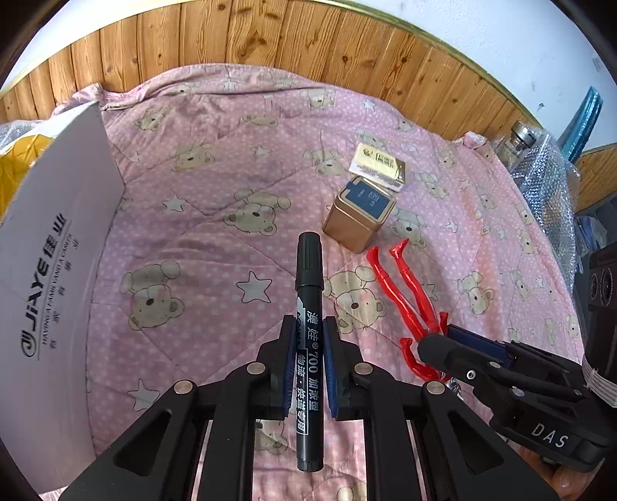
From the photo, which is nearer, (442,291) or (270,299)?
(270,299)

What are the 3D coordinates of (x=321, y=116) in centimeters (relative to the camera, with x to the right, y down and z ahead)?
(2.2, -24.2, 34.2)

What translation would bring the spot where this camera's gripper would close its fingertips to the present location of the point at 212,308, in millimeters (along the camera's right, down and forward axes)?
(-76, 3, 44)

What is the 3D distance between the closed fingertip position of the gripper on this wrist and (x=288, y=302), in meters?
0.063

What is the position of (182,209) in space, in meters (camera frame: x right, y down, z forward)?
(-0.128, -0.053, 0.213)

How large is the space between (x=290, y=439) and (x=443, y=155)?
523 mm

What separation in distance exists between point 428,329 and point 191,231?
212mm

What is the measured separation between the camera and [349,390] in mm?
71

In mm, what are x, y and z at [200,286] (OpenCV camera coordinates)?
(-89, 21, 181)

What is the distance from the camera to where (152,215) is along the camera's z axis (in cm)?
20.1

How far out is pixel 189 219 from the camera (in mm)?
209

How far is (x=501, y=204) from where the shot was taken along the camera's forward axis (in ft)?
1.209

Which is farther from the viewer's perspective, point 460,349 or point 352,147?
point 352,147

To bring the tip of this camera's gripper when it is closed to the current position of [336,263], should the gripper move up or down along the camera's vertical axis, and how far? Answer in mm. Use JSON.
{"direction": "up", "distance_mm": 33}

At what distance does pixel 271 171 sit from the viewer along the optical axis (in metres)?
0.263

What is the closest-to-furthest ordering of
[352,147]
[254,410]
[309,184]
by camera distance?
[254,410]
[309,184]
[352,147]

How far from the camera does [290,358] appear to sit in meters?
0.092

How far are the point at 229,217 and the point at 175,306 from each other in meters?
0.100

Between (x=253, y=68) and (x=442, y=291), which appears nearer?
(x=442, y=291)

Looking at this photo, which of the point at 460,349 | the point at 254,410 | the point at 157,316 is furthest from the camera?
the point at 157,316

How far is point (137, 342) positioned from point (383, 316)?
8.34 inches

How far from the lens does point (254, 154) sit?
0.893 feet

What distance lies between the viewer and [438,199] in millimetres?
316

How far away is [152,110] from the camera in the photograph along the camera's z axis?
0.260 meters

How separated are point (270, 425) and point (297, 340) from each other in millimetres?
88

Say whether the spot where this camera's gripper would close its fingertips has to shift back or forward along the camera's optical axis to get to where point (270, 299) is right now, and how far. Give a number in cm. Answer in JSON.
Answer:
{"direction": "forward", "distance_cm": 5.9}

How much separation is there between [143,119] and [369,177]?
1.166 ft
